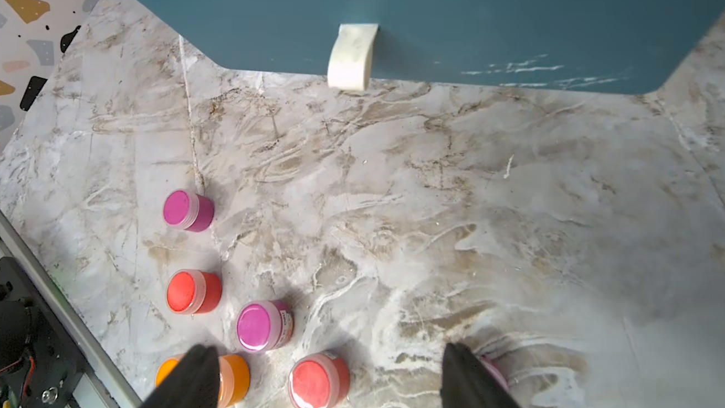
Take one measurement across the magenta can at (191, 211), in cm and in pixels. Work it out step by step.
Real size ≈ 4.4 cm
Edge pixels: (164, 205), (213, 216)
Apparent size = sqrt((213 - 164)^2 + (216 - 205)^2) = 50 px
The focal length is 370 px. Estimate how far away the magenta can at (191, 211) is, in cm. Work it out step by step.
Depth = focal length * real size / apparent size = 370 * 4.4 / 50 = 32.6 cm
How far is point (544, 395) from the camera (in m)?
0.225
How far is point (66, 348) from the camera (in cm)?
36.6
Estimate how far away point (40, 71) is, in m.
0.600
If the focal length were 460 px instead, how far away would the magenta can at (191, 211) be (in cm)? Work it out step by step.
Depth = focal length * real size / apparent size = 460 * 4.4 / 50 = 40.5 cm
